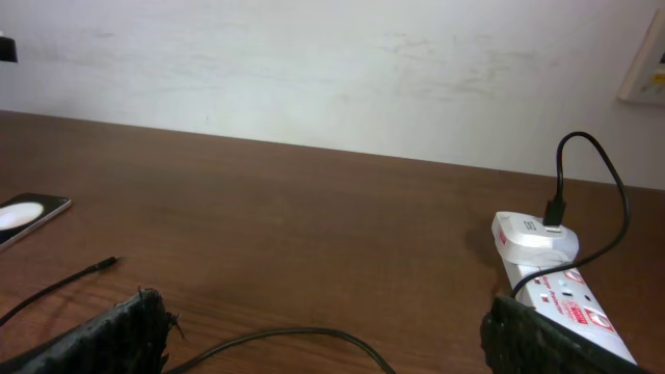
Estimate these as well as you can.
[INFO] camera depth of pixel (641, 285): 0.363 meters.
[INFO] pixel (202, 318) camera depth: 0.295 meters.
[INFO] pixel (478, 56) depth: 0.530 meters.
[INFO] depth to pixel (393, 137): 0.615 meters.
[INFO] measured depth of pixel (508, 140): 0.581 meters.
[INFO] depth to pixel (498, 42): 0.515 meters.
